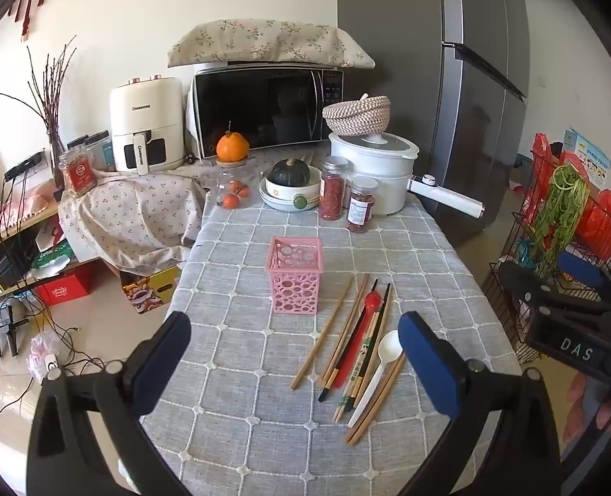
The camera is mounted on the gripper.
* **depth offset point x=432, y=211 relative to point x=240, y=114 (m):** 0.138
* **point x=207, y=432 range from camera (m):** 0.222
* **distance to point x=281, y=240 minus distance to point x=309, y=415 (m):** 0.124
* **straight-line distance point x=432, y=211 to point x=343, y=414 (m):** 0.678
